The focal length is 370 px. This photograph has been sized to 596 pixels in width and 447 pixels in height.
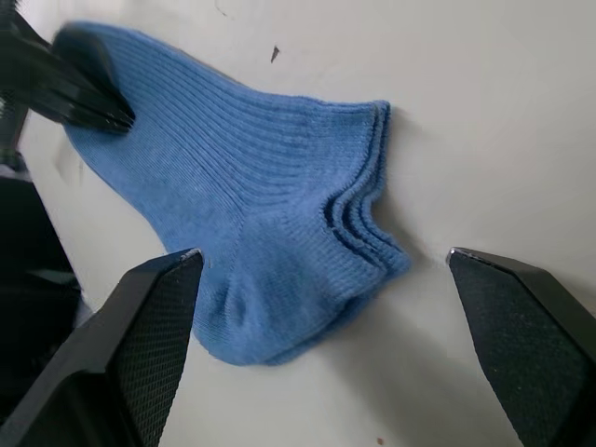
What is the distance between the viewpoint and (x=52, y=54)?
196mm

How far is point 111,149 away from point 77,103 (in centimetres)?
2.9

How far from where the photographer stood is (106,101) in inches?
7.74

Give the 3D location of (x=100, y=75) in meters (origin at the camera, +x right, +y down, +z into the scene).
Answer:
(-0.115, -0.085, 0.210)

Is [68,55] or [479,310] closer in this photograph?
[479,310]

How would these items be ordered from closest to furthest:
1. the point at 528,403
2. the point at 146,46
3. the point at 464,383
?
1. the point at 528,403
2. the point at 464,383
3. the point at 146,46

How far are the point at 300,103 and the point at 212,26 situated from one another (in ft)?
0.249

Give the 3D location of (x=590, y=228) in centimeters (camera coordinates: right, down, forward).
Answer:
(6.7, 0.2, 8.2)

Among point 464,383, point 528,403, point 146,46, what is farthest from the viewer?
point 146,46

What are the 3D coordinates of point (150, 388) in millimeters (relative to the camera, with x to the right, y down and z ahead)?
(-27, 31, 67)

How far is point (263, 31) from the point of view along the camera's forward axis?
146mm

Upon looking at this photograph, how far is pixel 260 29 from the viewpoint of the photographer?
0.483 feet

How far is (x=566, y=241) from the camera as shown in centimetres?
8.4

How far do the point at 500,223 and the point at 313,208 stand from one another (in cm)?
5.1

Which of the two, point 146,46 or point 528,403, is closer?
point 528,403

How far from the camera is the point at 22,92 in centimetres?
19.5

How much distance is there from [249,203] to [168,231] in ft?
0.189

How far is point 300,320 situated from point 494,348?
54mm

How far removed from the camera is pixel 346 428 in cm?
10.9

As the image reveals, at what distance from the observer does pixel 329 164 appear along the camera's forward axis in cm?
11.5

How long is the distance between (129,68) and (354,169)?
0.152 metres

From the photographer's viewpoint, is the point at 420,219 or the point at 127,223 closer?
the point at 420,219

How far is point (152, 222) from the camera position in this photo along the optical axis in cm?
17.8
